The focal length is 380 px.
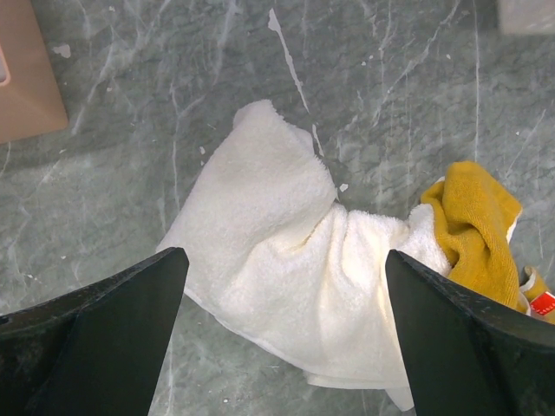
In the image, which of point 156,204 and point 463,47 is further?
point 463,47

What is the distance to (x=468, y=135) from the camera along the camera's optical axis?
365 millimetres

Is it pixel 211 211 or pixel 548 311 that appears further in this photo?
pixel 548 311

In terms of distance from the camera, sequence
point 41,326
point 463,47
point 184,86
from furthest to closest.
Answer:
point 463,47 > point 184,86 > point 41,326

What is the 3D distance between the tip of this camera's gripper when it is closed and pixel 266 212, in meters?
0.124

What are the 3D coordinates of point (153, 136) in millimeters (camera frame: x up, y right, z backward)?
(60, -102, -319)

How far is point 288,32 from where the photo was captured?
34.4 cm

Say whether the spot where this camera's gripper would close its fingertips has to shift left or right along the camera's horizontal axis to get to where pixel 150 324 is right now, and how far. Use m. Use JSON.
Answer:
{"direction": "left", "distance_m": 0.042}

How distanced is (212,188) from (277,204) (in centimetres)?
5.0

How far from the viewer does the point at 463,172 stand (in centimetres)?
30.7

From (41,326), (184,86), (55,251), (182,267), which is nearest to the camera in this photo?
(41,326)

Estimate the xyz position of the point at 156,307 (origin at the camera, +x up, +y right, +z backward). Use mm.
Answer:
(-32, -38, -121)

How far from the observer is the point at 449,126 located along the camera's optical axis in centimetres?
36.2

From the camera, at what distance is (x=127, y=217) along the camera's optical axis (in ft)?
1.018

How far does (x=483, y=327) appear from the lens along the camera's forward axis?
70 millimetres

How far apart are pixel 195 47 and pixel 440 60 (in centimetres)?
23.8

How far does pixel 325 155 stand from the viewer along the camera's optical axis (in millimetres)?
340

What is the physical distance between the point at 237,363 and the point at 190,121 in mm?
208

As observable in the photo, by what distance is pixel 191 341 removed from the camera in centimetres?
31.0

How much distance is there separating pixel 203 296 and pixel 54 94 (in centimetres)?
19.3

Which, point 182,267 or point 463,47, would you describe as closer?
point 182,267

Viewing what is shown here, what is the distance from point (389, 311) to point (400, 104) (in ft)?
0.638

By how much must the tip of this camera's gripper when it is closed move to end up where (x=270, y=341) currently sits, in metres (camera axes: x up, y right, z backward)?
(-0.085, -0.008, -0.140)

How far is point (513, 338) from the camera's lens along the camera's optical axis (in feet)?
0.198

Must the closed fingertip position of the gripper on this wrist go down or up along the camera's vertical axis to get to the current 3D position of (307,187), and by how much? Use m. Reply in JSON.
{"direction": "up", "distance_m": 0.033}

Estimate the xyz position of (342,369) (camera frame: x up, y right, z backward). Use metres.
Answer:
(-0.134, 0.054, -0.306)

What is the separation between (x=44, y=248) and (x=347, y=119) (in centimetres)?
27.5
